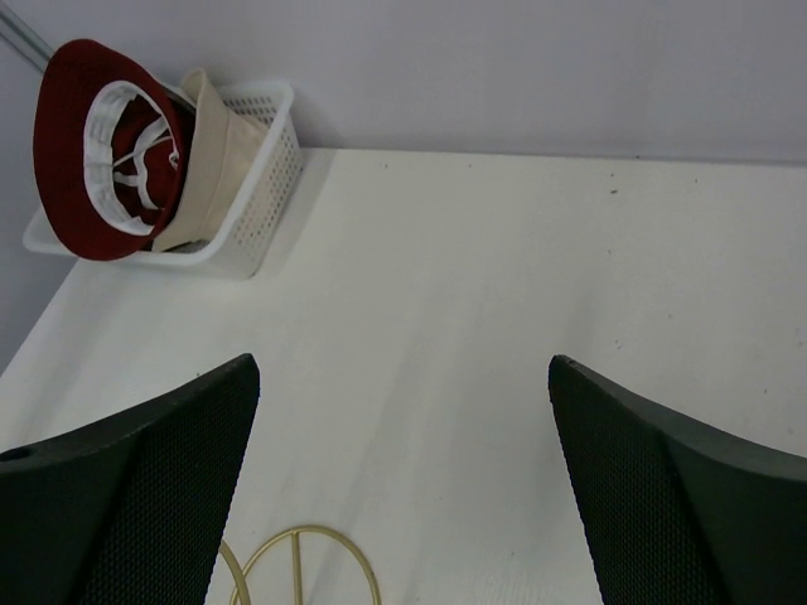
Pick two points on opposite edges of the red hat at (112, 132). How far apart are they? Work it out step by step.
True size: about 22.0 cm
Edges: (89, 257), (126, 59)
Apparent size = sqrt((126 - 89)^2 + (257 - 59)^2) = 201 px
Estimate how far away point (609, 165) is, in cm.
51.6
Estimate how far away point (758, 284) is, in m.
0.41
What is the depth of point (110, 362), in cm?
63.0
